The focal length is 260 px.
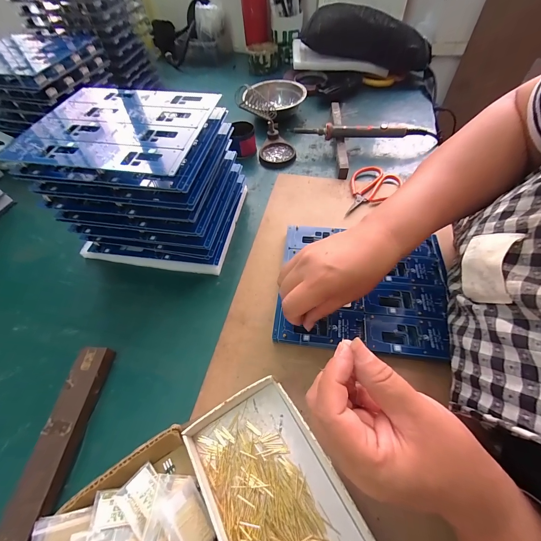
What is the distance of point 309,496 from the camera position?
21.0 cm

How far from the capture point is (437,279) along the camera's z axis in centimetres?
29.9

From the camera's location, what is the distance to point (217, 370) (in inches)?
10.80

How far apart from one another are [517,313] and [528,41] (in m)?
0.79

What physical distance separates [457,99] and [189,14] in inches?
30.69

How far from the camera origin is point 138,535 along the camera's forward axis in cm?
19.3

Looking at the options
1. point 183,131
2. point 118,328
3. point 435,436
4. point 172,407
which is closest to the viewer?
point 435,436

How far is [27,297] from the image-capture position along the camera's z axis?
0.35 meters

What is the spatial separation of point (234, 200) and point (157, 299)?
0.18 metres

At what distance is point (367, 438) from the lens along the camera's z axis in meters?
0.14

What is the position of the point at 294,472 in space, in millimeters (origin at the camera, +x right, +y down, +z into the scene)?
(21, 171, 219)

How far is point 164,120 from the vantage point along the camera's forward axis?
29.3cm

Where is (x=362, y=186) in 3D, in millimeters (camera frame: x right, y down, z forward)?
(148, -134, 414)

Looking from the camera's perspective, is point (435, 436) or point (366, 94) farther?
point (366, 94)

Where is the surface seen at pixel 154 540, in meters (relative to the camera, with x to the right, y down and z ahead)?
(-0.086, 0.199, 0.191)

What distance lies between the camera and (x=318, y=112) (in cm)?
56.7

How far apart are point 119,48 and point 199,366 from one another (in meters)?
0.65

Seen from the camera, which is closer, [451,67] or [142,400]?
[142,400]

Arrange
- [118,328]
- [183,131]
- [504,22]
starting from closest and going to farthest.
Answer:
[183,131], [118,328], [504,22]

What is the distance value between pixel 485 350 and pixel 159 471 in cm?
27.5

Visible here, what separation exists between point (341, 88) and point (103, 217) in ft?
1.88

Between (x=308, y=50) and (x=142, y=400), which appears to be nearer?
(x=142, y=400)

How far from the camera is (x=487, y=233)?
0.21m
